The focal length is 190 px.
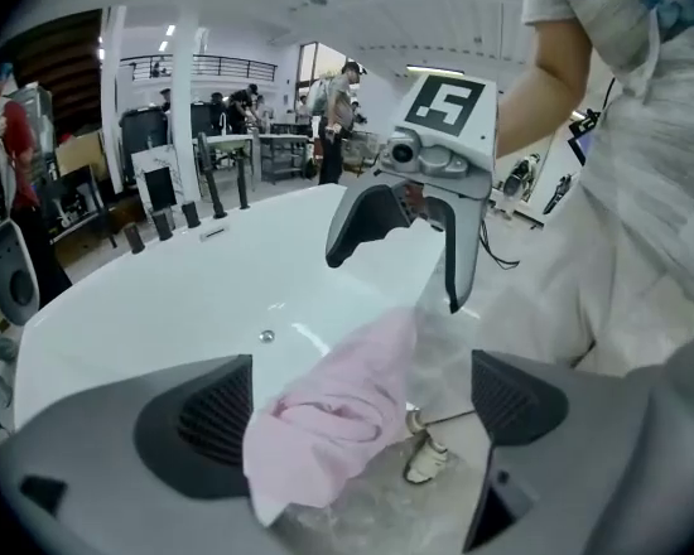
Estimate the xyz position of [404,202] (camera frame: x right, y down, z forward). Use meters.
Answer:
(0.063, -0.084, 0.197)

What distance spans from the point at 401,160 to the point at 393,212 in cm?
7.0

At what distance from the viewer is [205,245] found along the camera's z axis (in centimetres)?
59.1

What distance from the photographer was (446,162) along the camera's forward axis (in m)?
0.129

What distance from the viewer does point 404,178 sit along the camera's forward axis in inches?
6.62

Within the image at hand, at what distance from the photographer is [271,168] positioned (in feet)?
9.811

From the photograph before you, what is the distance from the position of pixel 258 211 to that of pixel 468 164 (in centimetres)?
78.9

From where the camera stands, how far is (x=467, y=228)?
0.133 m

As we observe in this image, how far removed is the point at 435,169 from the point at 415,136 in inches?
1.31

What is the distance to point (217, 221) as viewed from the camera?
61.3 centimetres

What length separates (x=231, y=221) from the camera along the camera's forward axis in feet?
2.122

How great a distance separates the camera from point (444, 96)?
113 mm

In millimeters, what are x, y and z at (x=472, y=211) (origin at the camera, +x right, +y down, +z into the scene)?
(104, -55, 133)

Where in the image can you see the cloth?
(326, 416)
